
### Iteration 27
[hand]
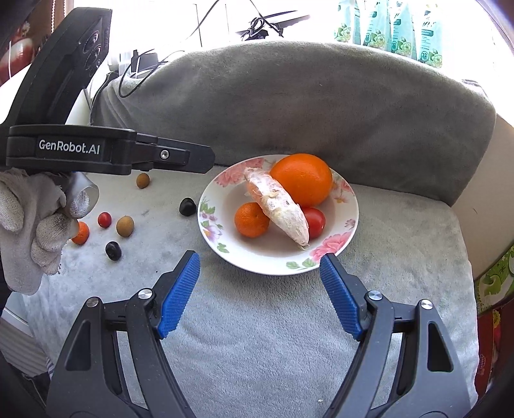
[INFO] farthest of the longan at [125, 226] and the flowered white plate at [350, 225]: the longan

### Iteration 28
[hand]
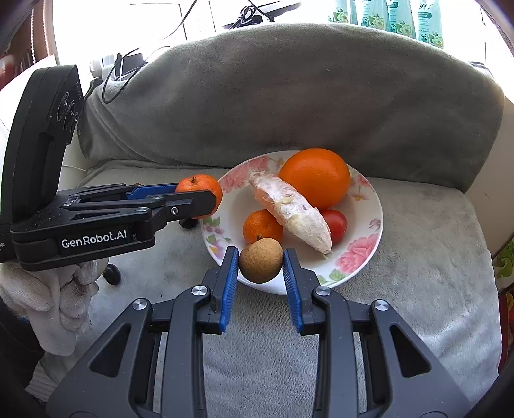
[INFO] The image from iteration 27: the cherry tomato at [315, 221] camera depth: 7.5 inches
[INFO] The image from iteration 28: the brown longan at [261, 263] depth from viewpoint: 4.2 inches
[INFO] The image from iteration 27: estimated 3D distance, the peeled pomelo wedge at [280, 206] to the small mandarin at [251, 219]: 1.4 inches
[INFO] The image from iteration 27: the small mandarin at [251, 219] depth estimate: 7.7 inches
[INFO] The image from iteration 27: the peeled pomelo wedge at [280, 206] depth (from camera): 7.0 inches
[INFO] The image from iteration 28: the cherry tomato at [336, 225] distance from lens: 6.4 inches
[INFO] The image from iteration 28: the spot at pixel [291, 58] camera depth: 6.3 inches
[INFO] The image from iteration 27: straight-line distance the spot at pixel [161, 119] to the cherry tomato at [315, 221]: 11.2 inches
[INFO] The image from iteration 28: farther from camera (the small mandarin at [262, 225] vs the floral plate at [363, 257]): the small mandarin
